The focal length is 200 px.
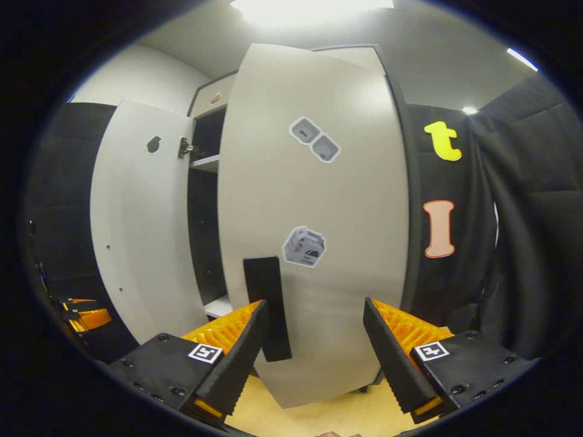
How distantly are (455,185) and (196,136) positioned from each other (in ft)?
3.454

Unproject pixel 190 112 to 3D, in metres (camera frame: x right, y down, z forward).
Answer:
(-0.288, -0.327, 0.404)

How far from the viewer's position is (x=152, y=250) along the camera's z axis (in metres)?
0.329

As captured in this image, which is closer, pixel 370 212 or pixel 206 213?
pixel 370 212

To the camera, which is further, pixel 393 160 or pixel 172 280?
pixel 172 280

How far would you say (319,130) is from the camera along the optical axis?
0.262 meters

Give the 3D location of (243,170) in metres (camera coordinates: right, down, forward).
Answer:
(-0.075, -0.083, 0.285)

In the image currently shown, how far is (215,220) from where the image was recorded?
0.548 m

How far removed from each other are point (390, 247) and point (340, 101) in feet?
0.894

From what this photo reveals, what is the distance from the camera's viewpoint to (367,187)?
254 mm

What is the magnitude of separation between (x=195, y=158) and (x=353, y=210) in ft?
1.400

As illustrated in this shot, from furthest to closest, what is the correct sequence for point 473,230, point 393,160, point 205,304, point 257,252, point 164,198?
point 473,230 > point 205,304 > point 164,198 > point 257,252 > point 393,160

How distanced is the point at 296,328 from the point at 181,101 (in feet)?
2.208

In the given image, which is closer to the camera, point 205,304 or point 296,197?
point 296,197

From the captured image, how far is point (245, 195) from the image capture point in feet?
0.942

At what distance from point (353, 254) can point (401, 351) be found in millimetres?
209

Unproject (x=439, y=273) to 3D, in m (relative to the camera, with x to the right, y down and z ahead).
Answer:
(0.697, 0.298, 0.685)

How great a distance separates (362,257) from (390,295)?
9.0 centimetres

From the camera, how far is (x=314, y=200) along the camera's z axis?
272 millimetres

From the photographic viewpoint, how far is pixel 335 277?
0.275 metres

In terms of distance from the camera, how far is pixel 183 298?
0.384 m

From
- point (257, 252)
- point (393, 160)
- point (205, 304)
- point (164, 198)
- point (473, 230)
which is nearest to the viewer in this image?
point (393, 160)

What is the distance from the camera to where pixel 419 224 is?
23.9 centimetres
